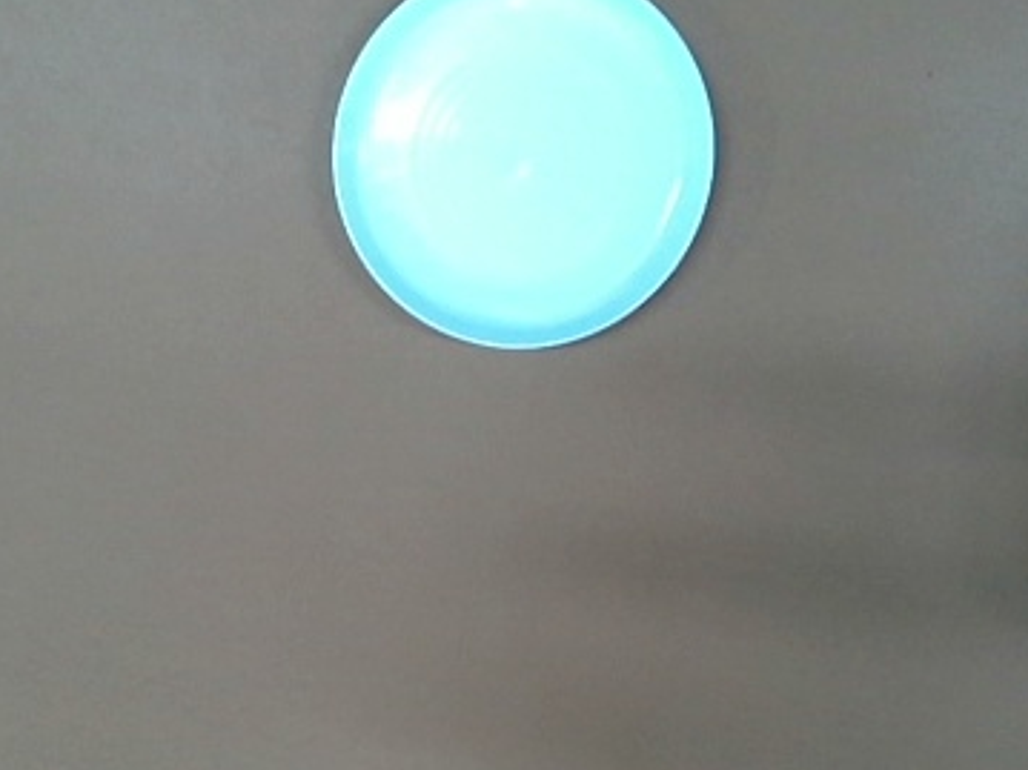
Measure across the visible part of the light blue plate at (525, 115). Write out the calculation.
Actual span ≈ 18.6 cm
Edges: (333, 153), (714, 153)
Span in pixels = 714 − 333 = 381 px
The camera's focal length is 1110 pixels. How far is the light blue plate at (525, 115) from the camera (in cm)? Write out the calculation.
Depth = focal length × actual span / span in pixels = 1110 × 18.6 / 381 = 54.2 cm
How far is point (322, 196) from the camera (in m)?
0.57
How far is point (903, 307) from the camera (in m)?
0.56
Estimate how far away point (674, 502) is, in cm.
59.0
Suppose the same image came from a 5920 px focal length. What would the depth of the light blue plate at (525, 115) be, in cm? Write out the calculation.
Depth = focal length × actual span / span in pixels = 5920 × 18.6 / 381 = 289.0 cm
